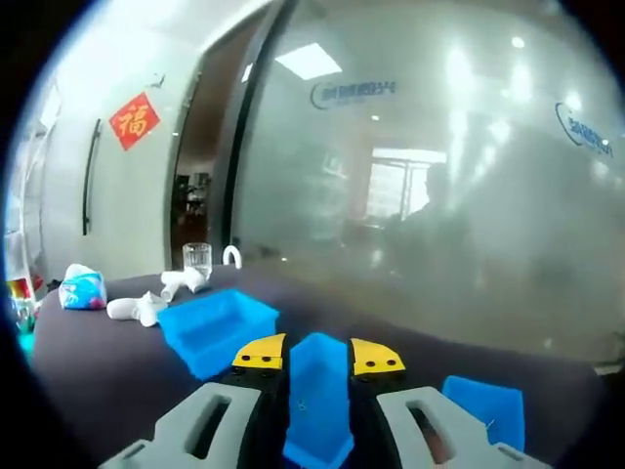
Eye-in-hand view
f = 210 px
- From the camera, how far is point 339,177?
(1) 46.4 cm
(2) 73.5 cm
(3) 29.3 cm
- 1
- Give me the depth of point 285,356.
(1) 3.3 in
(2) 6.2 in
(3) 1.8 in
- 1
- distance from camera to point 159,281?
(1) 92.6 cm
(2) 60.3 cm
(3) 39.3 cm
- 3
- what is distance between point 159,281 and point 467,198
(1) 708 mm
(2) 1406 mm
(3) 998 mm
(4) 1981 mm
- 1
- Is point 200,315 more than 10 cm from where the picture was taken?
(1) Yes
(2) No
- 1
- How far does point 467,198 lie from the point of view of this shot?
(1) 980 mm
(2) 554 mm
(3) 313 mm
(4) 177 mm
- 3
